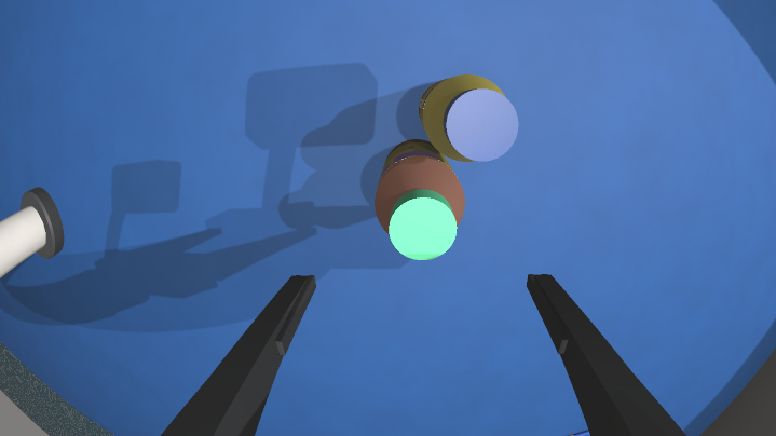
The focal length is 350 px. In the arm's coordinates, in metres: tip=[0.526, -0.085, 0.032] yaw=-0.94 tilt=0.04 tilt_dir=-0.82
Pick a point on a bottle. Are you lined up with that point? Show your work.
Bottle: at (421, 200)
Spot straight below the gripper: (418, 242)
Offset right in the image: about 0.002 m
Offset up in the image: about 0.020 m
Image right, in the arm's axes = (cos(yaw), sin(yaw)) = (cos(-0.94), sin(-0.94)) = (0.590, -0.808)
Image up, in the arm's axes = (-sin(yaw), cos(yaw)) = (0.808, 0.590)
Move = offset right * image right + offset up * image up = 0.002 * (0.590, -0.808) + 0.020 * (0.808, 0.590) = (0.017, 0.010) m
Goal = tip + move = (0.526, -0.085) + (0.017, 0.010) = (0.543, -0.075) m
Distance to move = sqrt(0.017^2 + 0.010^2) = 0.01972 m
Lined up (within 0.02 m)? 0.01972 < 0.02, so yes
